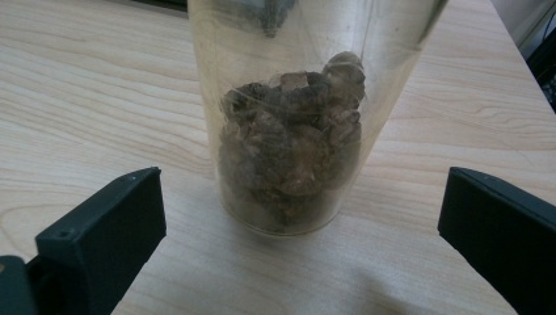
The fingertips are 0.026 m off the tabletop.
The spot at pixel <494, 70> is 0.000 m above the tabletop.
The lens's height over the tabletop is 0.117 m.
